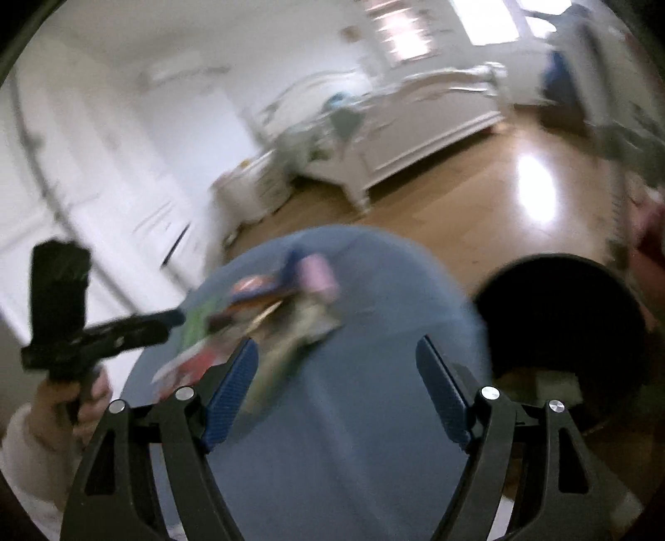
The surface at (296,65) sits 8 feet from the camera.
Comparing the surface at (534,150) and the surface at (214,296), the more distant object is the surface at (534,150).
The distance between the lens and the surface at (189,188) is 7 feet.
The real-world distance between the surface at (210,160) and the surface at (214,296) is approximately 9 feet.
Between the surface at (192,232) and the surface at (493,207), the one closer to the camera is the surface at (493,207).
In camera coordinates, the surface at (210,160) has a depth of 8 feet.
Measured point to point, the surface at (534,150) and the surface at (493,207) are 3 feet apart.
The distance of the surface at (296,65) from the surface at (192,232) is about 9 feet.
